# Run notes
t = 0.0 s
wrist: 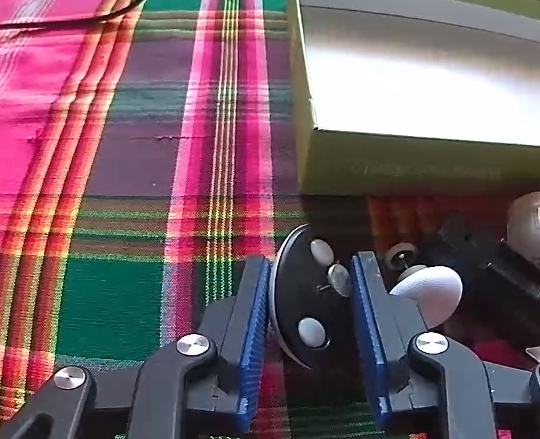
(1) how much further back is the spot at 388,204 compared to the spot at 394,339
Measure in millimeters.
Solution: About 74 mm.
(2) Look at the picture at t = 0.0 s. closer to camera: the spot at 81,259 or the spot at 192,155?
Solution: The spot at 81,259.
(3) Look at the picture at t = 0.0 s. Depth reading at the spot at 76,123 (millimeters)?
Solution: About 167 mm.
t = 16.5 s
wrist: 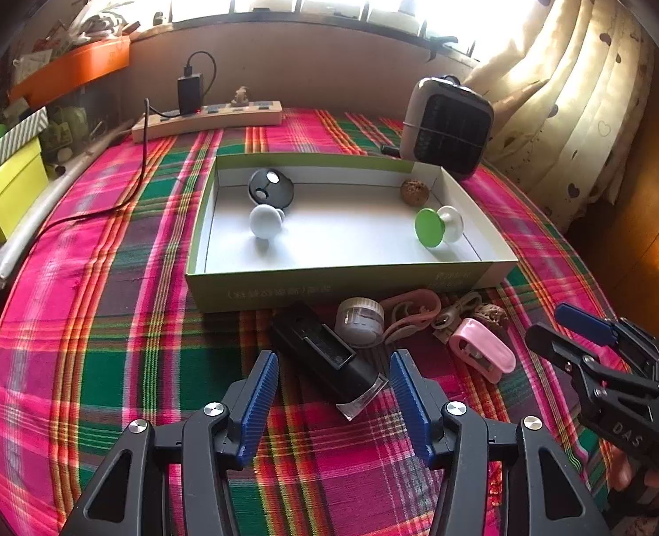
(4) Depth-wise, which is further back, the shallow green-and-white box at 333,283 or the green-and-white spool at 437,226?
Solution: The green-and-white spool.
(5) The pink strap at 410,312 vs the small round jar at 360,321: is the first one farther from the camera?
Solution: Yes.
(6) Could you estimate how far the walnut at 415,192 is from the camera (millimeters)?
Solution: About 249 mm.
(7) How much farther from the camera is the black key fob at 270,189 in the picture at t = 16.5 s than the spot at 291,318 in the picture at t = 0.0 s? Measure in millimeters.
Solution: 105 mm.
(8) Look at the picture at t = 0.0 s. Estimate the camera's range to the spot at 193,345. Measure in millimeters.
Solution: About 83 mm.
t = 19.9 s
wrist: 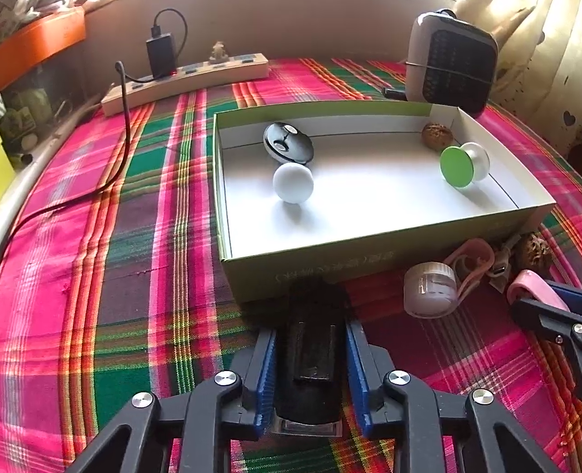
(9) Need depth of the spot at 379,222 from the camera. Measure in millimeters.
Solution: About 167 mm.
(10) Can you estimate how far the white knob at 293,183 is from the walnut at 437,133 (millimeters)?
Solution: About 151 mm.
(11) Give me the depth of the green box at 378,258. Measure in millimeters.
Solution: About 130 mm.
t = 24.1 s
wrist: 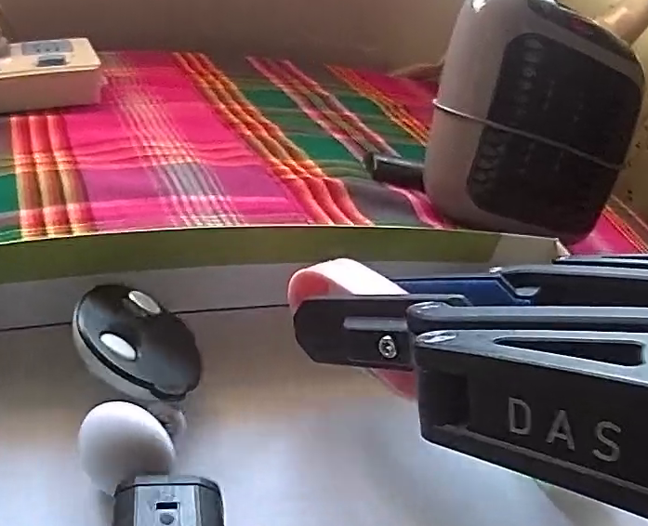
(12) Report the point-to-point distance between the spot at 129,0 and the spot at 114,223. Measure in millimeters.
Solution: About 321 mm.
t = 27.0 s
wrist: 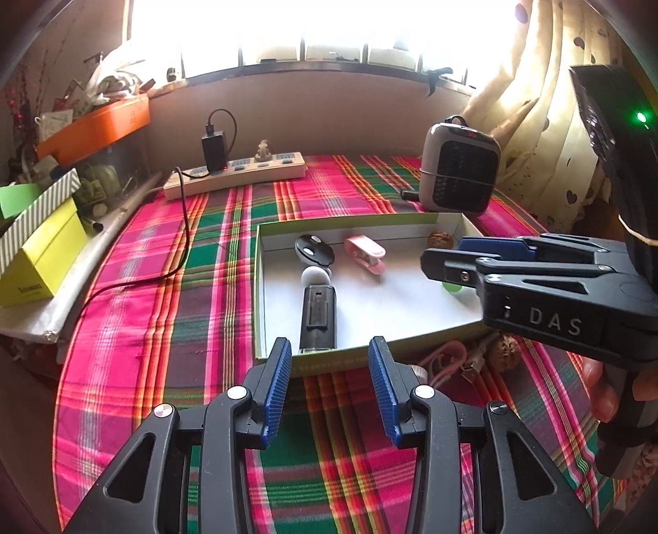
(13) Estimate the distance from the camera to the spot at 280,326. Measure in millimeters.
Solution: About 196 mm.
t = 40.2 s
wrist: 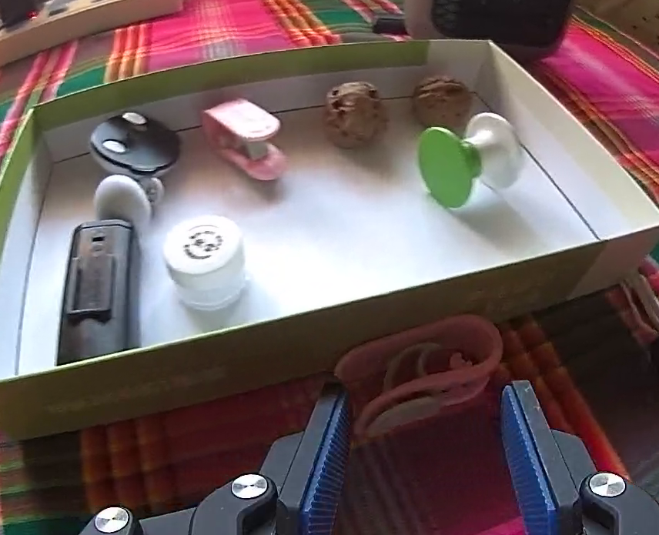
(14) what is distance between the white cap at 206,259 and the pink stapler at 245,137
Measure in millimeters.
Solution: About 57 mm.
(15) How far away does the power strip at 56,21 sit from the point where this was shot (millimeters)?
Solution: About 303 mm.
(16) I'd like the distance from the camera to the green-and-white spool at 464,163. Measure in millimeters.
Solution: About 166 mm.
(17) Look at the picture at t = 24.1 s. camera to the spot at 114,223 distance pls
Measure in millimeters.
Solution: About 221 mm.
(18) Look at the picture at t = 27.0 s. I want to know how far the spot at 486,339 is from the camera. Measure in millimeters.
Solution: About 180 mm.
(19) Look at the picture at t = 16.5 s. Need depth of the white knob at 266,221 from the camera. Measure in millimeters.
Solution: About 185 mm.
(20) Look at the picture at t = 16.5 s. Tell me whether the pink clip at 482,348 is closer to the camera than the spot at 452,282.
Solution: Yes.
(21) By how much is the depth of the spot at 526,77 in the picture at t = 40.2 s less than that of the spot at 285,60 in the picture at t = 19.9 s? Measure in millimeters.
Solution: 230 mm.
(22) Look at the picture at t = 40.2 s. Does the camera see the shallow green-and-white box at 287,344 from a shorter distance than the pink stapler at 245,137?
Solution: Yes.
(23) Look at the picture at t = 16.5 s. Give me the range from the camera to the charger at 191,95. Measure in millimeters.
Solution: About 317 mm.
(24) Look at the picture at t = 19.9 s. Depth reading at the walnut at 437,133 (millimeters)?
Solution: About 213 mm.
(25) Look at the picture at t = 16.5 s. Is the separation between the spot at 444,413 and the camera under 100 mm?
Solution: Yes.
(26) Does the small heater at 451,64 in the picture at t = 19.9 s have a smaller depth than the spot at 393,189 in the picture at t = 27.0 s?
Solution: Yes.
